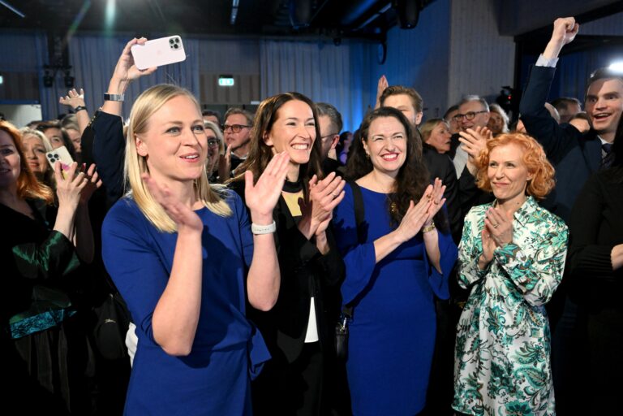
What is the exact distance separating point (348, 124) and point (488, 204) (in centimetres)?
918

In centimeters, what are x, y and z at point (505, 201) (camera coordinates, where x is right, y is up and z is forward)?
(94, 3, 220)

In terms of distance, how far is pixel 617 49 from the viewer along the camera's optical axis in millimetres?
8133

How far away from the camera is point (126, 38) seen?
1026 centimetres

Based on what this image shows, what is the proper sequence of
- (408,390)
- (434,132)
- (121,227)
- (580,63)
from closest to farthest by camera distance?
(121,227) → (408,390) → (434,132) → (580,63)

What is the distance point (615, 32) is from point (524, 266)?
23.3 ft

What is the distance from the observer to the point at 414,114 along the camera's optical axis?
2875mm

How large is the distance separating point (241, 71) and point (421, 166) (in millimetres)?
9367

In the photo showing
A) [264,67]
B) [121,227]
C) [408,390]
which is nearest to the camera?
[121,227]

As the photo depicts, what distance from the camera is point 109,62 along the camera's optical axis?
10242 mm

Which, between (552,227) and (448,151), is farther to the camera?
(448,151)

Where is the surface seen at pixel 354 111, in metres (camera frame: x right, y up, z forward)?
(1.07, 2.38, 11.23)

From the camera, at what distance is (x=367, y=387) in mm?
1933

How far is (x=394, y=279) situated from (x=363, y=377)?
43cm

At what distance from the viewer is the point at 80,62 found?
10156 mm

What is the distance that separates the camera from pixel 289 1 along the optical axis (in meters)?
7.50

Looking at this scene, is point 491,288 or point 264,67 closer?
point 491,288

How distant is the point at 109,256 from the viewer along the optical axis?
116 cm

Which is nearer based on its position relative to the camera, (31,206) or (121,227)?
(121,227)

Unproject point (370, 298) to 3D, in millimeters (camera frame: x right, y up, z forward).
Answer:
(253, -389, 1954)

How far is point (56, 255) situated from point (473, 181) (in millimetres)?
2197

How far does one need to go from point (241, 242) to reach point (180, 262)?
339 mm

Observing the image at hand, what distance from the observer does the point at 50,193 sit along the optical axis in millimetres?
2219
